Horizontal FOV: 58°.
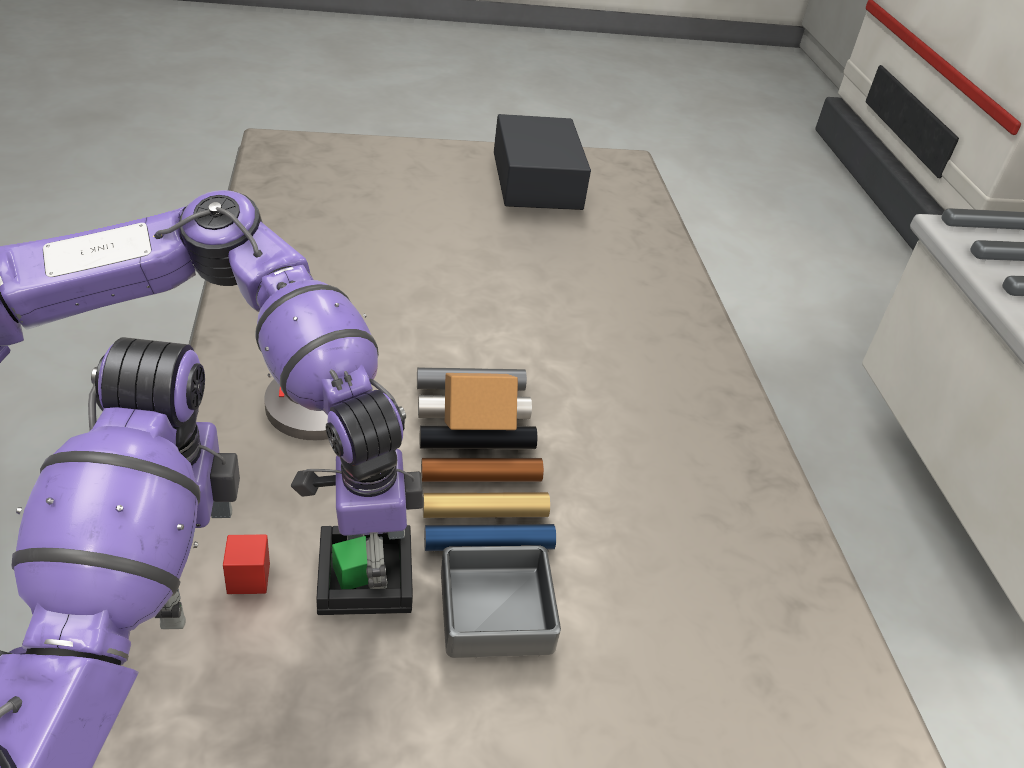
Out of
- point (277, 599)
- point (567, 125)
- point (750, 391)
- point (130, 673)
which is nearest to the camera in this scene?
point (130, 673)

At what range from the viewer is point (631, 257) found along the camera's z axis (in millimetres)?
1917

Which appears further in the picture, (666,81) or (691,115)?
(666,81)

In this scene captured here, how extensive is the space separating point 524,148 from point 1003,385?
4.100 feet

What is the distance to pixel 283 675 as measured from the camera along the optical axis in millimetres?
1098

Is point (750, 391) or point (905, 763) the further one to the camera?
point (750, 391)

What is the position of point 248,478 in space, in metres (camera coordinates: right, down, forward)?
(-0.382, 0.137, 1.330)

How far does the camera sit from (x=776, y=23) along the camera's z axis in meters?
5.484

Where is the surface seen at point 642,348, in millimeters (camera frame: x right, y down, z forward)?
(238, -65, 1678)

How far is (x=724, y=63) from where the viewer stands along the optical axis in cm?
521.5

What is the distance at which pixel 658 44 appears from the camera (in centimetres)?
533.3

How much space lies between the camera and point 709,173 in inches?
162.12

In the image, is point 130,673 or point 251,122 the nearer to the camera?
point 130,673

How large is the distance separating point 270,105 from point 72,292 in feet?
10.836

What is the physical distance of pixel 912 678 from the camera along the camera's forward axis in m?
2.178

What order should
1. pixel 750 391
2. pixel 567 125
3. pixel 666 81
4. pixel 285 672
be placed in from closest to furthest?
pixel 285 672, pixel 750 391, pixel 567 125, pixel 666 81

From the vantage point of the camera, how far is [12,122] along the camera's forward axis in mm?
3754

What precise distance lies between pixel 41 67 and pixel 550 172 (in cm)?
327.9

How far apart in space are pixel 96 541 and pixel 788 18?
5.674 m

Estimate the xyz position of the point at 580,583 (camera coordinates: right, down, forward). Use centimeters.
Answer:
(9.3, 27.2, 125.3)

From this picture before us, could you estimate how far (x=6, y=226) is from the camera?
3.183 meters

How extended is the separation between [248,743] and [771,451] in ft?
2.984

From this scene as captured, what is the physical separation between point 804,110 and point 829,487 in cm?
284.1
